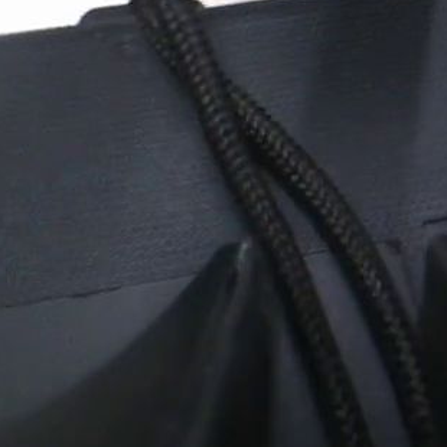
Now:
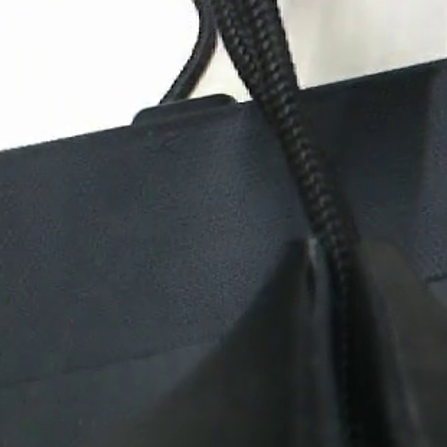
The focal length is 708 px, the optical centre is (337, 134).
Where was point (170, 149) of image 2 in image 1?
[124, 54]
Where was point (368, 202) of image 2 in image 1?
[357, 128]
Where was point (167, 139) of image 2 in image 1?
[121, 42]
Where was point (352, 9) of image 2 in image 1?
out of view
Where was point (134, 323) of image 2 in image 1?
[71, 255]
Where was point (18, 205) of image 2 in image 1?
out of view
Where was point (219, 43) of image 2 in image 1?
out of view
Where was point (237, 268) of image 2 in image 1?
[198, 197]
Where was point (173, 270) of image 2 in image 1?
[121, 195]
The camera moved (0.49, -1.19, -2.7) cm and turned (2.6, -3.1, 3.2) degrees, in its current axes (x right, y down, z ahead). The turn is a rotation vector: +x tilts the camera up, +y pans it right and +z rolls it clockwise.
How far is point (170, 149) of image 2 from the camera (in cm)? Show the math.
In image 1: (124, 54)
Lens distortion: small
Corrected for the turn = (124, 54) rotated by (-2.6, 3.1, -3.2) degrees = (163, 98)
Disparity in y = 98 - 149 = -51 px
Pixels from centre = 98 - 134 = -36 px
Depth = (focal length * move down - pixels from centre * move ahead) / disparity = (708 * (-1.19) - (-36) * (-2.7)) / (-51) = (-842.52 - 97.2) / (-51) = -939.72 / (-51) = 18.4 cm
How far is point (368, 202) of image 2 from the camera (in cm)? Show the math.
In image 1: (357, 128)
Lens distortion: small
Corrected for the turn = (357, 128) rotated by (-2.6, 3.1, -3.2) degrees = (396, 158)
Disparity in y = 158 - 202 = -44 px
Pixels from centre = 158 - 134 = 24 px
Depth = (focal length * move down - pixels from centre * move ahead) / disparity = (708 * (-1.19) - 24 * (-2.7)) / (-44) = (-842.52 - (-64.8)) / (-44) = -777.72 / (-44) = 17.7 cm
